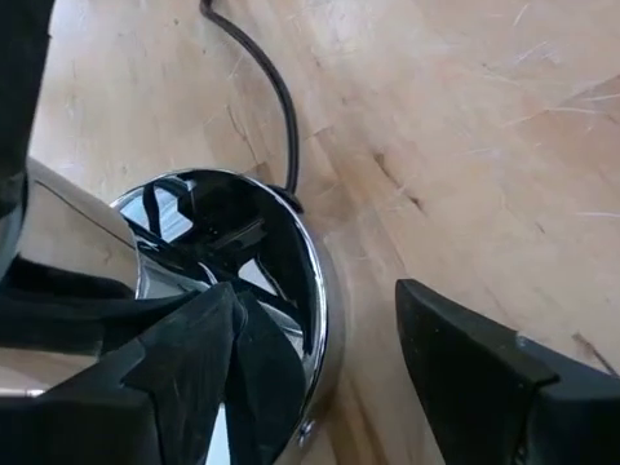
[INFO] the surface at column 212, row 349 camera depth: 81mm
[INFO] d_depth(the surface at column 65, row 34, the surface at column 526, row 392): 150mm
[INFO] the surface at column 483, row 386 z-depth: 73mm
